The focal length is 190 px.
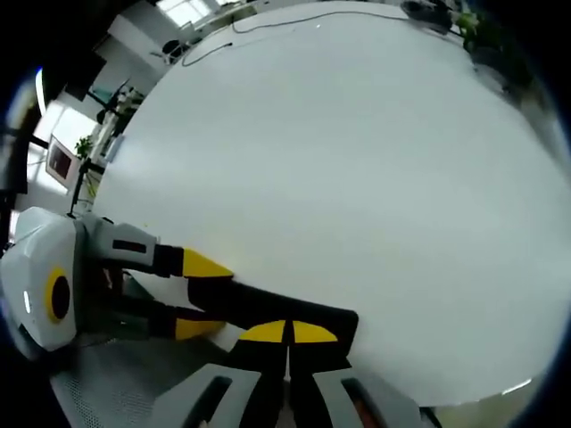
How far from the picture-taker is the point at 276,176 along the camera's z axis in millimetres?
166

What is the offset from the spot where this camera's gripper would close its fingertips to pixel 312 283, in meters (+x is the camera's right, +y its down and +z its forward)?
(0.009, -0.016, 0.010)

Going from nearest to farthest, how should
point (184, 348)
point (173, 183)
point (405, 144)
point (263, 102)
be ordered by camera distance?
1. point (405, 144)
2. point (184, 348)
3. point (263, 102)
4. point (173, 183)

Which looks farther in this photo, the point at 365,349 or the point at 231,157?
the point at 231,157

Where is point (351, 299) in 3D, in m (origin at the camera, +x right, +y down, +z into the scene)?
(0.048, 0.050, 0.126)

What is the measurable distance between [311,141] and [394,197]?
9.0 cm

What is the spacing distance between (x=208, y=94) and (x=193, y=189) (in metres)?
0.210

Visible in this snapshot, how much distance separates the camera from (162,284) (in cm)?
18.8

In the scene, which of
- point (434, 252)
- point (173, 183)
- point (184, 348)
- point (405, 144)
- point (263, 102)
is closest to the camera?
point (434, 252)

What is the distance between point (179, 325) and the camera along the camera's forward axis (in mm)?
114

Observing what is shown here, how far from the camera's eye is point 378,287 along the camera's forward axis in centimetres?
12.1

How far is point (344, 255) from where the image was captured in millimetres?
134

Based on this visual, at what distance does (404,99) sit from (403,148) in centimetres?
7.6

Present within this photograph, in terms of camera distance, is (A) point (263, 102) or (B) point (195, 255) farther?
(A) point (263, 102)

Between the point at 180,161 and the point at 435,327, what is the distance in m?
0.341

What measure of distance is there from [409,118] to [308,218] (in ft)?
0.488

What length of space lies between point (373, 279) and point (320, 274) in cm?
4.0

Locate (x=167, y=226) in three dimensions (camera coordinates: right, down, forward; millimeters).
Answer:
(-150, -5, 205)

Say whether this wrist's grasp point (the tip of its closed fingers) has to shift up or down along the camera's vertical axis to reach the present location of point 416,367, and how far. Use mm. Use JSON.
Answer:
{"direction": "down", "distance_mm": 54}

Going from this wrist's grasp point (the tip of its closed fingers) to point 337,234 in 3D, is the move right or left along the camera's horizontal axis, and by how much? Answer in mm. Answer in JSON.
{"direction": "right", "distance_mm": 27}

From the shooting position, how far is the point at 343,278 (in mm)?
131

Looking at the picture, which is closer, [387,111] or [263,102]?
[387,111]

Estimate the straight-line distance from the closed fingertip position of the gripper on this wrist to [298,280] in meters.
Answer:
0.022

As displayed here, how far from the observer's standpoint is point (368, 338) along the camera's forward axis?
115 millimetres

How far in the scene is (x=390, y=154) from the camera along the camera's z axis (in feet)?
0.443

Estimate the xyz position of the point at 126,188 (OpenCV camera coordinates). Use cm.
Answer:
(-34.4, -9.2, 29.1)

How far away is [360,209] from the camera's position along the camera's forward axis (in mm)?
136
